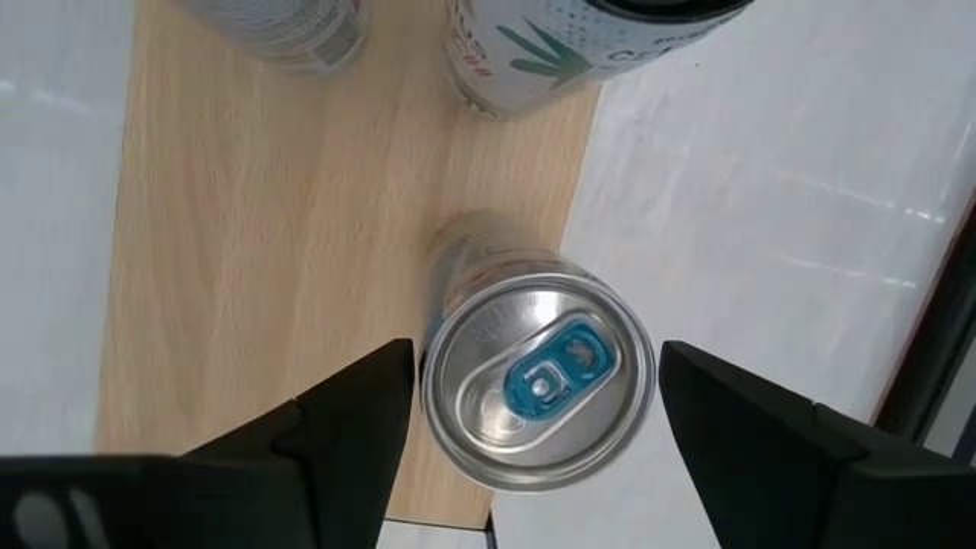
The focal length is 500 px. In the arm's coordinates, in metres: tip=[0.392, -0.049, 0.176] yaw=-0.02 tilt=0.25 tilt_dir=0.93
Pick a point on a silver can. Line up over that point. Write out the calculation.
Silver can: at (537, 375)
Spot straight below the gripper: (542, 361)
Gap right in the picture ~ -0.001 m
Gap up in the picture ~ -0.002 m
Picture right, in the arm's axes = (cos(yaw), sin(yaw)) = (cos(-0.02), sin(-0.02)) = (1.000, -0.020)
Picture up, in the arm's axes = (-sin(yaw), cos(yaw)) = (0.020, 1.000)
Move = gap right * picture right + gap up * picture up = -0.001 * (1.000, -0.020) + (-0.002) * (0.020, 1.000) = (-0.001, -0.002) m
Goal = tip + move = (0.392, -0.049) + (-0.001, -0.002) = (0.391, -0.051) m
Distance to move = sqrt((-0.001)**2 + (-0.002)**2) = 0.002 m
Lined up to begin with (within 0.02 m)? 0.002 < 0.02, so yes
